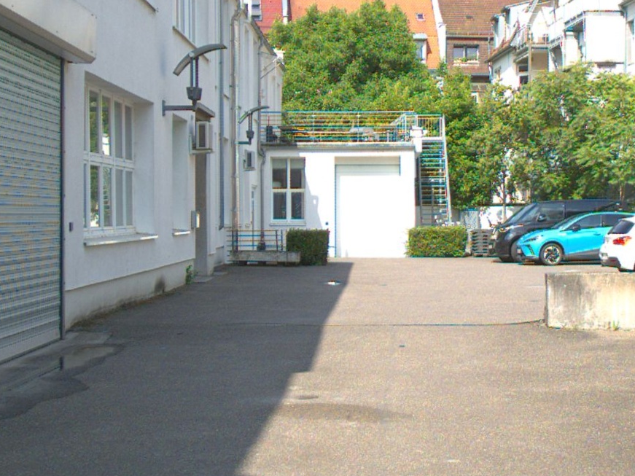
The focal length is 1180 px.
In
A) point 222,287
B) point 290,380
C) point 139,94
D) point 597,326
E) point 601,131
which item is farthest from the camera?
point 601,131

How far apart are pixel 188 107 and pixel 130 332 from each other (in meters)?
9.64

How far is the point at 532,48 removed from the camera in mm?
69884

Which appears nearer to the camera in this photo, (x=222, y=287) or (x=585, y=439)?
(x=585, y=439)

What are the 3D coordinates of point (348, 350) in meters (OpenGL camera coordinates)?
(0.33, -1.16, -12.76)

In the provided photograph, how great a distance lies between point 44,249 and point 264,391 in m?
4.27

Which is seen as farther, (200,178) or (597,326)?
(200,178)

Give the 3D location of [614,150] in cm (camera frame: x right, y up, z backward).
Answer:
(1213, 340, -4767)

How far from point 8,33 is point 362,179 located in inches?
1297

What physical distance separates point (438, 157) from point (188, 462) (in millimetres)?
44537

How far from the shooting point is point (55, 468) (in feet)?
23.2

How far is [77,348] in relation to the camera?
1354 cm

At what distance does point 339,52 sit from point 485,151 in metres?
23.6

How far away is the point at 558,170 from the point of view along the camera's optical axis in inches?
1996

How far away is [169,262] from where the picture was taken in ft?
70.9

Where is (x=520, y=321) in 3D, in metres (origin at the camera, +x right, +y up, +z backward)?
(2.60, -1.01, -14.99)

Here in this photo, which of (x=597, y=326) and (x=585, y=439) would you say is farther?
(x=597, y=326)

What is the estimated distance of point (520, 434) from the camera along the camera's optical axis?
7.88m

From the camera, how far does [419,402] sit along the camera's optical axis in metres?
9.44

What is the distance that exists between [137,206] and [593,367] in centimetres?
1114

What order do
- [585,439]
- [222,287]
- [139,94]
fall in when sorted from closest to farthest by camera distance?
[585,439] < [139,94] < [222,287]

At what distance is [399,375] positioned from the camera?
11.0 metres

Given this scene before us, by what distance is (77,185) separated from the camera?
15.0 m
